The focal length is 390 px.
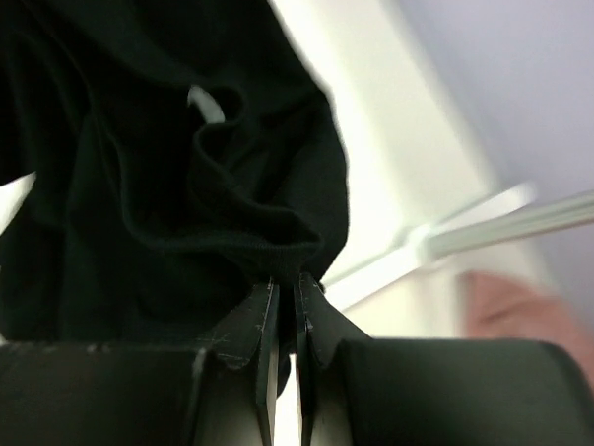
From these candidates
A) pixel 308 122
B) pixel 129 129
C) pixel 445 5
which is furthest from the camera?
pixel 445 5

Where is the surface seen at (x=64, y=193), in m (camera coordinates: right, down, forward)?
(-0.104, -0.013, 0.170)

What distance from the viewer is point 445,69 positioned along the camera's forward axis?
55.6 cm

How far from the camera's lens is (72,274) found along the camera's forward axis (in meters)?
0.167

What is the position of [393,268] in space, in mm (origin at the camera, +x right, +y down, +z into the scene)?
(105, 50, 426)

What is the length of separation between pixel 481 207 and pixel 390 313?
0.594ft

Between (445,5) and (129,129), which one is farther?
(445,5)

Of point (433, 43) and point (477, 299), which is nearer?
point (477, 299)

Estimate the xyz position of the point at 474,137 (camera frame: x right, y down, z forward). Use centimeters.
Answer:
(24.4, -11.7, 53.9)

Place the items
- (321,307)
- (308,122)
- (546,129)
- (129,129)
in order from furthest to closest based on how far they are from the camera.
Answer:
(546,129)
(308,122)
(129,129)
(321,307)

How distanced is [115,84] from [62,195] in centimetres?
5.7

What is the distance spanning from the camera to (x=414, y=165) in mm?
494

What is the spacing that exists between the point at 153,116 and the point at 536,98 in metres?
0.496

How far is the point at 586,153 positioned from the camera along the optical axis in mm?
461

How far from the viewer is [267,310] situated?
10.3cm

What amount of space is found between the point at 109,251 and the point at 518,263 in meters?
0.502

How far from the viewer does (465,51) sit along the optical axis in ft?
1.767

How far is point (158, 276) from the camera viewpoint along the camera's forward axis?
0.160 meters

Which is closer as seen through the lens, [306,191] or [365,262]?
[306,191]

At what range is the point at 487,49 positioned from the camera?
1.680 ft

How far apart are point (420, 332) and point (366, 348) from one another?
0.436 meters

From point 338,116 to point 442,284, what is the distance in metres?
0.237

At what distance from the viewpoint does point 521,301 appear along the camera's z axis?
46.6 cm
